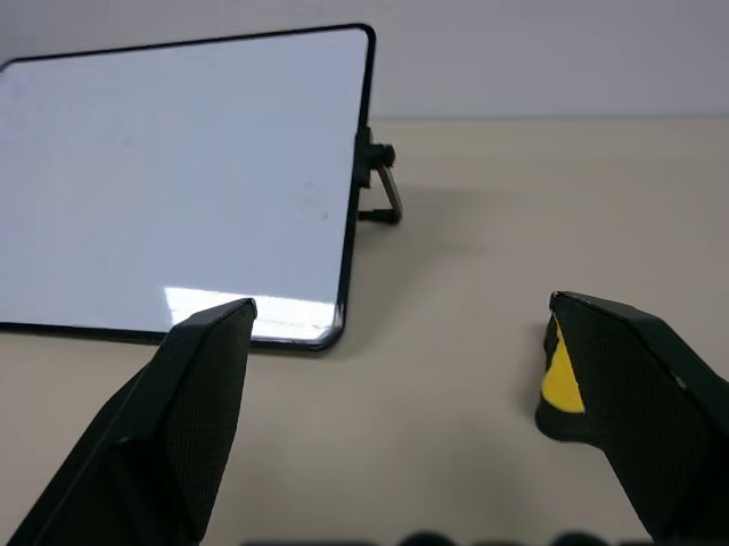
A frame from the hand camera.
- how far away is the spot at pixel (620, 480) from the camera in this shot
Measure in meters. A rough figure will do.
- 0.08m
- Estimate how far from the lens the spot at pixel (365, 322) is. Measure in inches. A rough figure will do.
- 9in
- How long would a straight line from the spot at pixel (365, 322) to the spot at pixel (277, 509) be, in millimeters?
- 100mm
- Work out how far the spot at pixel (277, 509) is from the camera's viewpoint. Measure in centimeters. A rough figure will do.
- 16cm
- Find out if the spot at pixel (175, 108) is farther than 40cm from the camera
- nope
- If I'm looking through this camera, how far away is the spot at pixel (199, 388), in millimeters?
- 70mm
